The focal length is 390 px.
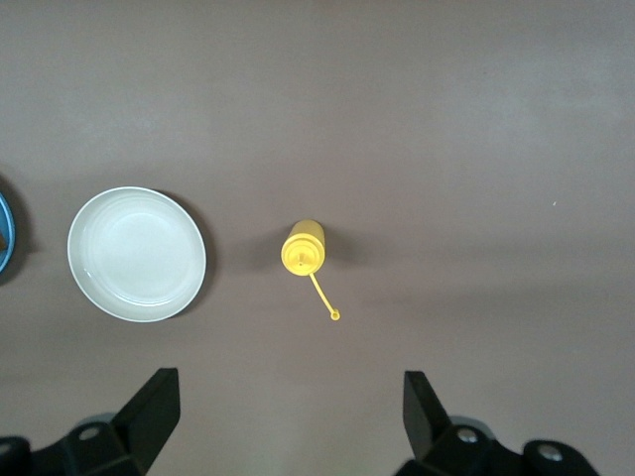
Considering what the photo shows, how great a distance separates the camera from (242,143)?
53.4cm

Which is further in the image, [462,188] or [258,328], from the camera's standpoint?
[258,328]

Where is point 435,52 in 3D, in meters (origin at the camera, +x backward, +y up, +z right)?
(-0.507, 0.249, 0.153)

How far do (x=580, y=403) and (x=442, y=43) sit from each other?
0.583m

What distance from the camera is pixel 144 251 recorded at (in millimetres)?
560

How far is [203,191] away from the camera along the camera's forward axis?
1.796 feet

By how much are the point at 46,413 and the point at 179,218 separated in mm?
405

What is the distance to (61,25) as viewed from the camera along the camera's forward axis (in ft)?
1.671

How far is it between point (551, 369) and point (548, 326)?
0.071 m

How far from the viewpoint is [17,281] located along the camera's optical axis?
579mm

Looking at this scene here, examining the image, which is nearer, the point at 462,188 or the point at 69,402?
the point at 462,188

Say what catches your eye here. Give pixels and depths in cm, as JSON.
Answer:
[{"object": "cream plate", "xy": [137, 254], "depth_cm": 56.1}, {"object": "yellow mustard bottle", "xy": [303, 248], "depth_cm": 40.8}]

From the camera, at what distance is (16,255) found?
57.1 cm

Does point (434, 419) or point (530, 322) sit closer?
point (434, 419)

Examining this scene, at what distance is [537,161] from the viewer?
531 millimetres

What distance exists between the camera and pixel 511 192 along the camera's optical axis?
21.25 inches

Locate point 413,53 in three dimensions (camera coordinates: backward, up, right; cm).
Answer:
(-50.7, 24.8, 12.4)

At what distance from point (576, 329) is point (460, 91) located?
0.396m
